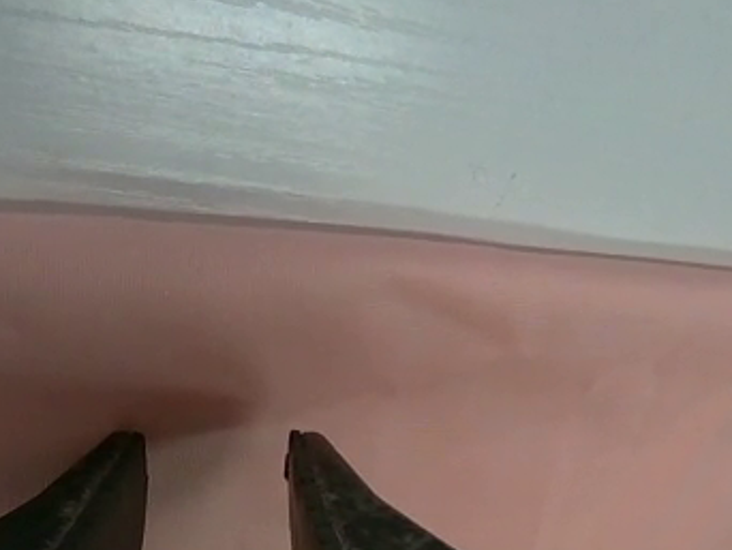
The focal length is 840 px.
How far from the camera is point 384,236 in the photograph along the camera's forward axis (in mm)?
158

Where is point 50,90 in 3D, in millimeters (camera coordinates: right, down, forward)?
(-46, -27, 119)

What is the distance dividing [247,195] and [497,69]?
0.177 feet

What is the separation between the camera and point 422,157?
0.159m

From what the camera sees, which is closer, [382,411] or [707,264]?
[382,411]

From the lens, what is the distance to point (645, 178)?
0.193 metres

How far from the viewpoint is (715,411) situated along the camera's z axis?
232mm

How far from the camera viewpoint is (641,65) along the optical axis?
7.14 inches

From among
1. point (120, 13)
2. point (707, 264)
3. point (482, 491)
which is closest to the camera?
point (120, 13)

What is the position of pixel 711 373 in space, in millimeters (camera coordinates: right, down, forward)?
(87, 25, 224)

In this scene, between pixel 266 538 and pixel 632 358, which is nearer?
pixel 266 538

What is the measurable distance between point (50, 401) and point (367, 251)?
2.44 inches

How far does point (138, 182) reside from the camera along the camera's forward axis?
13.0 cm

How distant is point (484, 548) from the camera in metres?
0.200

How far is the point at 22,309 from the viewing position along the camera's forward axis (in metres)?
0.123

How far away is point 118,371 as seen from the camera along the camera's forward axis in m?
0.135

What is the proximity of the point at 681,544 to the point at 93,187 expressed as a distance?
7.77 inches

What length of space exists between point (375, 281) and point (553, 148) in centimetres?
4.7

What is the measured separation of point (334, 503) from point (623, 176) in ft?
0.375

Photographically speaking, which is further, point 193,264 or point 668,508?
point 668,508

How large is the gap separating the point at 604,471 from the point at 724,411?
42 millimetres

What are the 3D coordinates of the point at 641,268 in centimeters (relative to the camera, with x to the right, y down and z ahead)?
(6.1, -0.1, 19.9)

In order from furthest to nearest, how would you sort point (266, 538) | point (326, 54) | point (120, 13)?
point (266, 538) → point (326, 54) → point (120, 13)
